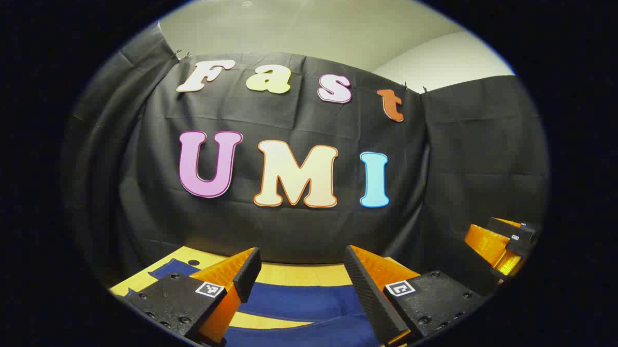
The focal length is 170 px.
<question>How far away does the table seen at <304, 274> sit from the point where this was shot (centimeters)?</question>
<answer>56.6 centimeters.</answer>
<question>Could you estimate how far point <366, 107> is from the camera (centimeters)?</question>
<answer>83.7 centimeters.</answer>
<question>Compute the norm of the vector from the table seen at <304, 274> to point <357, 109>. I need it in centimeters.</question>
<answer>94.8 centimeters.</answer>
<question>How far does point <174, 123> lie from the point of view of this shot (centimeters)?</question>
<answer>61.7 centimeters.</answer>
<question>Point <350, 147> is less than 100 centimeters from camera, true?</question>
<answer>Yes.</answer>
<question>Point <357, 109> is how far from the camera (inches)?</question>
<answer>32.3 inches.</answer>
